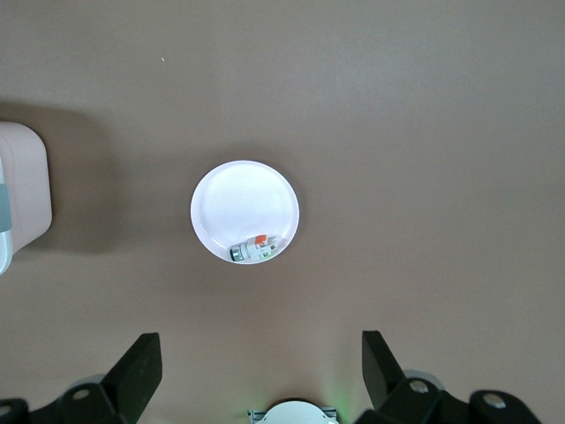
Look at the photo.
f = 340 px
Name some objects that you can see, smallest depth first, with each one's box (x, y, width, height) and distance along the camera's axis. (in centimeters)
- white plastic container: [0, 122, 52, 152], 51.1 cm
- small white bottle: [230, 234, 50, 28], 58.0 cm
- white plate: [191, 161, 108, 103], 58.8 cm

